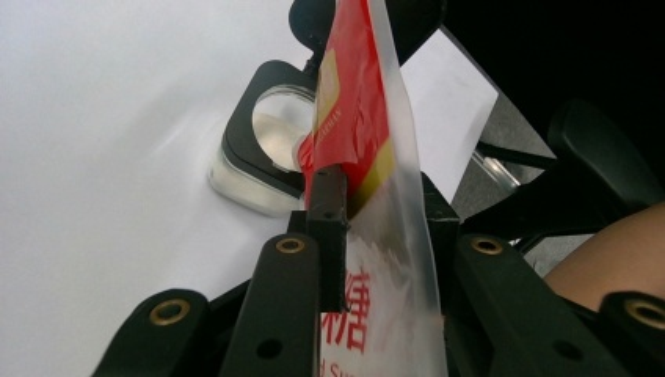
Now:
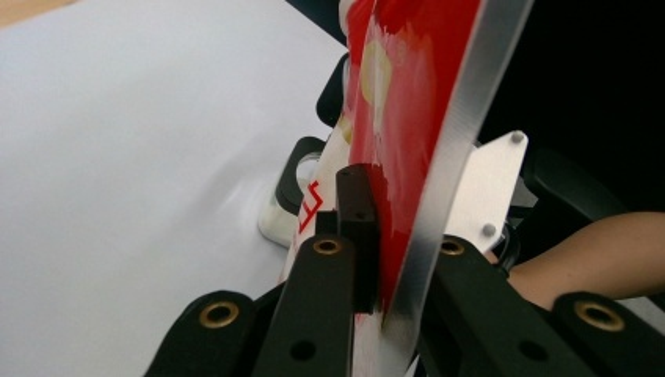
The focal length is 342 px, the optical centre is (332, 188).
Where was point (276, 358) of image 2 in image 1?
on the gripper
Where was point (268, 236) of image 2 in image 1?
[220, 191]
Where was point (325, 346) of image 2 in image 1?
on the gripper
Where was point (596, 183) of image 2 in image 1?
[631, 147]
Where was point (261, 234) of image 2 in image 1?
[210, 187]
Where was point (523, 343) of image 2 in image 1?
on the gripper
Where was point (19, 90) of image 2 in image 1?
out of view
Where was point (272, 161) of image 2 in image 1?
[233, 87]
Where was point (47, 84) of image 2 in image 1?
out of view
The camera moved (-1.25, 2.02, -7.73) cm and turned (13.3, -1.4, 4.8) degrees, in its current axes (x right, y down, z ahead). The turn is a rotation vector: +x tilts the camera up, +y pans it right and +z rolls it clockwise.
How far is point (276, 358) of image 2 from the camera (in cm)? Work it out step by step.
In image 1: it moves with the camera, so can't triangulate
Depth by eye ≈ 4.9 cm
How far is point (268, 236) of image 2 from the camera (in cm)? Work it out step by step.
In image 1: (220, 191)
Lens distortion: small
Without the rotation = (220, 191) rotated by (-13.3, 1.4, -4.8) degrees = (230, 281)
Parallax in y = 281 - 236 = 45 px
Pixels from centre = 281 - 188 = 93 px
Depth = (focal length × move down - pixels from centre × move ahead) / parallax = (342 × 2.02 - 93 × (-7.73)) / 45 = (690.84 - (-718.89)) / 45 = 1409.73 / 45 = 31.3 cm
